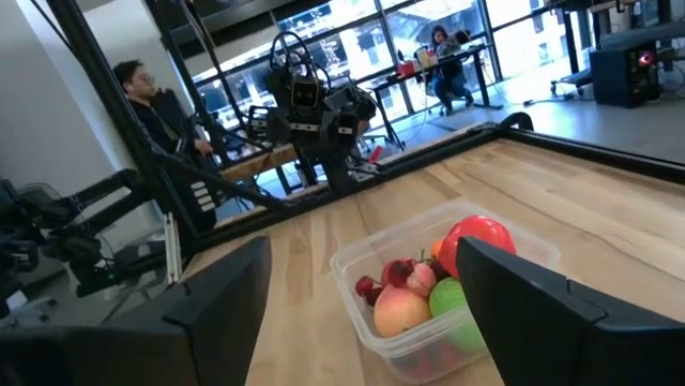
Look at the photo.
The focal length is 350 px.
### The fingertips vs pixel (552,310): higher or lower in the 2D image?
The fingertips are higher in the 2D image.

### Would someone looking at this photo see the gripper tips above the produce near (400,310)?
Yes.

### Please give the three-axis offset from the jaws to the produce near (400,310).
0.041 meters to the right, 0.149 meters down and 0.154 meters forward to get there.

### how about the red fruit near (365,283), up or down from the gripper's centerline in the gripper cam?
In the picture, down.

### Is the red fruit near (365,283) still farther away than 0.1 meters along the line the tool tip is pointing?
yes

